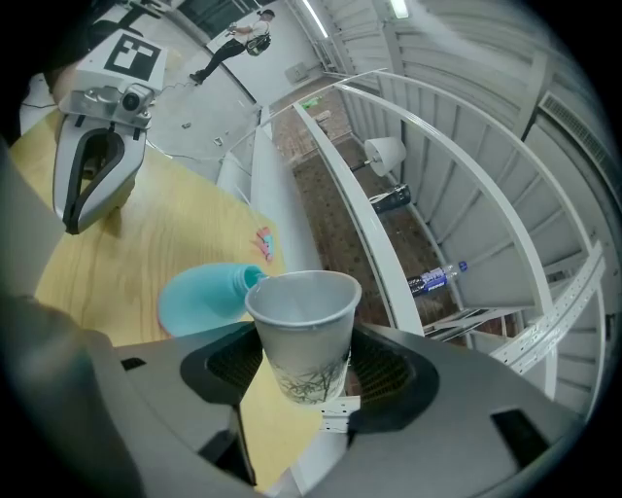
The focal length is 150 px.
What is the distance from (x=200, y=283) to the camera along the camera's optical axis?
0.109 meters

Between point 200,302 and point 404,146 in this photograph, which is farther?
point 404,146

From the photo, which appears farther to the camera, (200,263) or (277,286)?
(200,263)

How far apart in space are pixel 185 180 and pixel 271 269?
0.914 feet

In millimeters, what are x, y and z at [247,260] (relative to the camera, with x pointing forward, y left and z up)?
(305, 131, -21)

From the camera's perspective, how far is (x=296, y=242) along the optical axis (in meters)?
0.897

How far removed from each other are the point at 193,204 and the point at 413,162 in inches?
39.05

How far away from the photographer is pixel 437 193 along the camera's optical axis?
563 mm

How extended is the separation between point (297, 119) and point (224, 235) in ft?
10.199

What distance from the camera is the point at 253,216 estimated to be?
0.383m

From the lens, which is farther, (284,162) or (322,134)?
(284,162)

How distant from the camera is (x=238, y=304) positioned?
0.106 m

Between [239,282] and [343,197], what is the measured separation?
120.9 centimetres

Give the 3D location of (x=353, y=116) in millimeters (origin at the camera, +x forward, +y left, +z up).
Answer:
(1050, -422, 1246)

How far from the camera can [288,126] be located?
224.6cm

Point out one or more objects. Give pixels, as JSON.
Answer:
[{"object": "cup", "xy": [303, 336]}]

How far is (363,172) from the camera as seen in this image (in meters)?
1.225

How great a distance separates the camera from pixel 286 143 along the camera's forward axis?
79.22 inches
